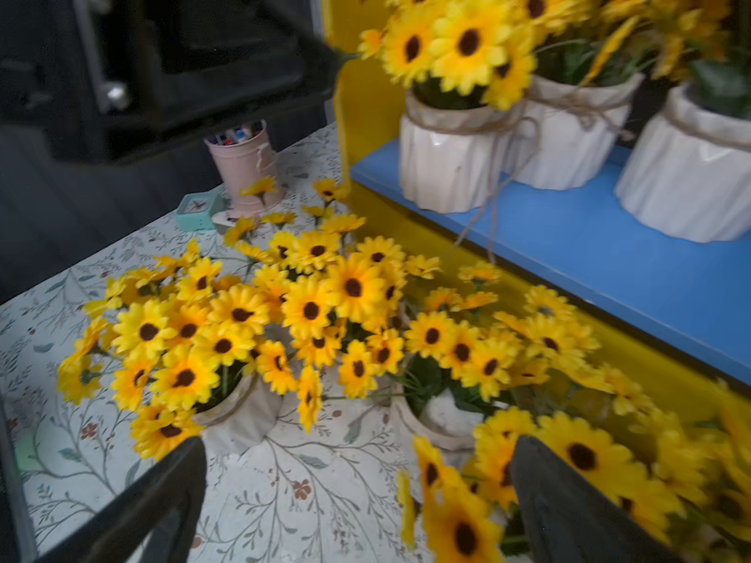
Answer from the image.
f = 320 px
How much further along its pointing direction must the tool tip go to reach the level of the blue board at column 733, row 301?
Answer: The blue board at column 733, row 301 is 0.117 m ahead.
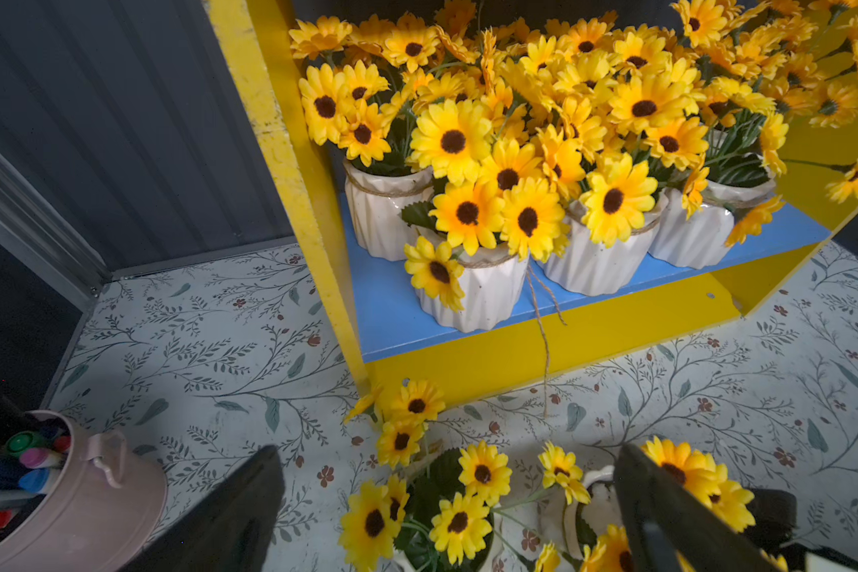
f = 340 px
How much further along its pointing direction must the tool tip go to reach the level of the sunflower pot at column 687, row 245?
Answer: The sunflower pot at column 687, row 245 is 0.211 m ahead.
